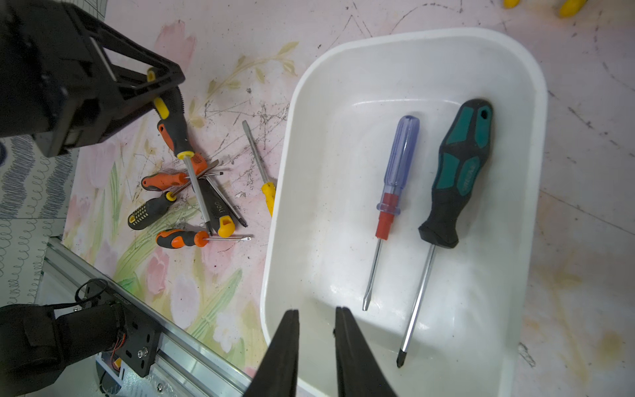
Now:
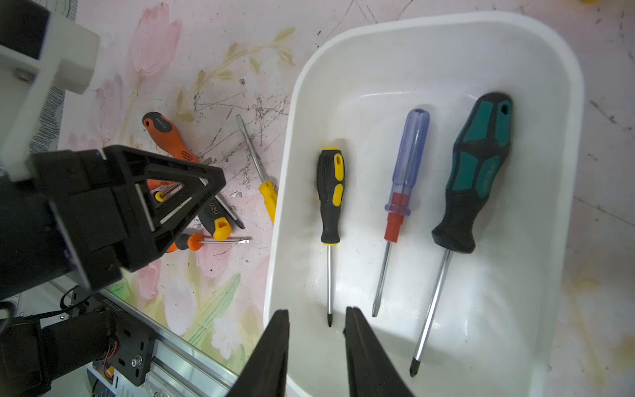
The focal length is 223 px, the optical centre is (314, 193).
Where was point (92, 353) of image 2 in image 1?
[102, 343]
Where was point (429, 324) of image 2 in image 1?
[415, 318]
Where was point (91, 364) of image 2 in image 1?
[100, 356]
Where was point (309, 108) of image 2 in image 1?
[306, 114]
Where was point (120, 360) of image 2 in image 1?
[127, 351]
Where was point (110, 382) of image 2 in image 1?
[117, 374]
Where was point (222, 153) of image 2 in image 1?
[229, 156]
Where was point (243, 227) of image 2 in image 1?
[246, 225]
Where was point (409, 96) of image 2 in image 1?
[401, 104]
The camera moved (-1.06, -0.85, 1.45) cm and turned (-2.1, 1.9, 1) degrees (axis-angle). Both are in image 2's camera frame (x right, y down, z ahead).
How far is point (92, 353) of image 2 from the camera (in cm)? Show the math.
In image 1: (102, 343)
Lens distortion: small, but non-square pixels can throw off triangulation
Depth: about 30.6 cm
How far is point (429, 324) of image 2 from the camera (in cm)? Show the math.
In image 1: (415, 318)
Lens distortion: small, but non-square pixels can throw off triangulation
Depth: about 18.1 cm
